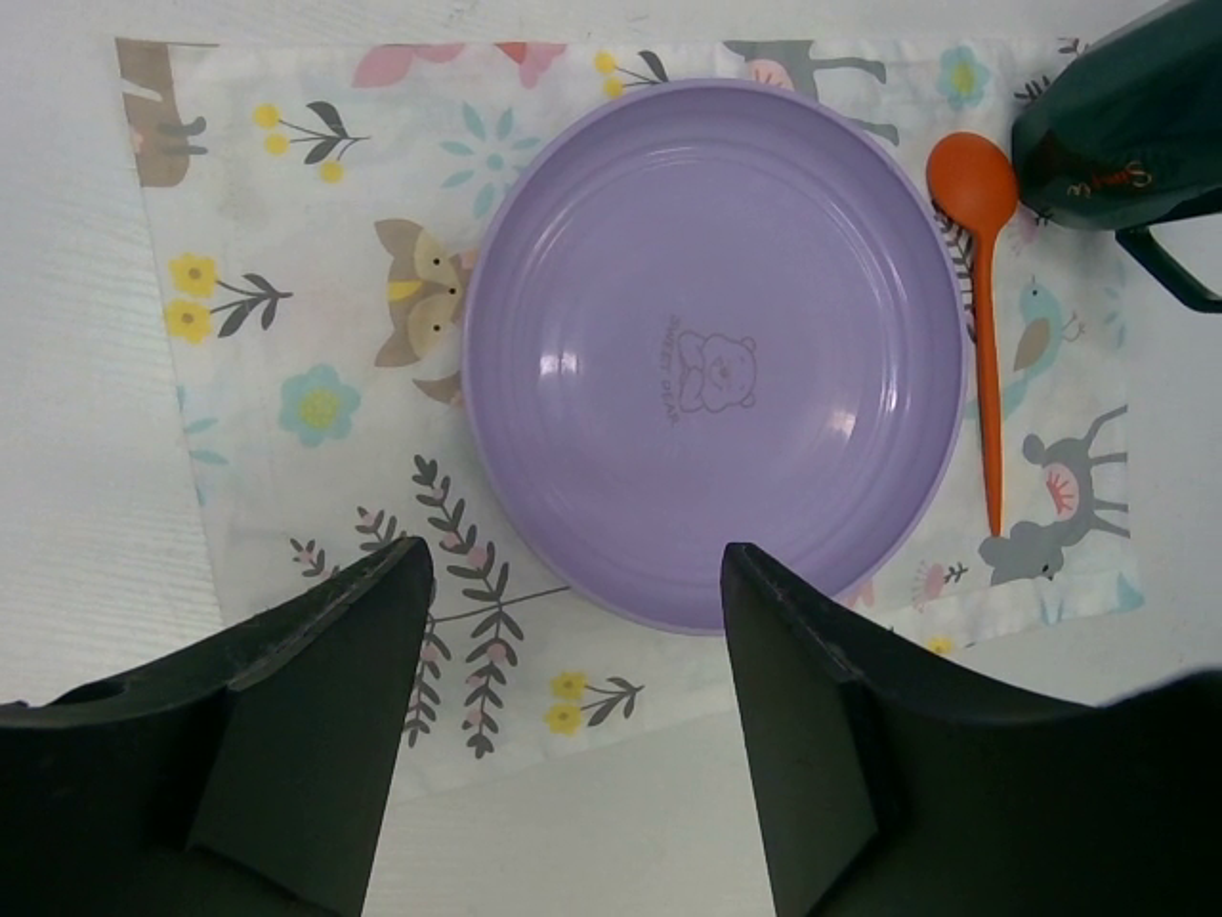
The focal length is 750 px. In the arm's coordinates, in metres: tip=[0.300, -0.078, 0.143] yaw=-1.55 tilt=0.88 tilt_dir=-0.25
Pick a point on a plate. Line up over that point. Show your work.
Plate: at (716, 344)
Going straight down, the gripper lands at: (478, 502)
Gap right in the image ≈ 0.090 m
Gap up in the image ≈ 0.059 m
Image right, in the arm's axes = (cos(yaw), sin(yaw)) = (cos(-1.55), sin(-1.55)) = (0.021, -1.000)
Image up, in the arm's axes = (-sin(yaw), cos(yaw)) = (1.000, 0.021)
Move = gap right × image right + gap up × image up = 0.090 × (0.021, -1.000) + 0.059 × (1.000, 0.021) = (0.061, -0.089) m
New position = tip + move = (0.300, -0.078) + (0.061, -0.089) = (0.361, -0.167) m
Distance to move = √(0.061² + (-0.089)²) = 0.108 m
Lined up already (within 0.02 m)? 0.108 ≥ 0.02, so no
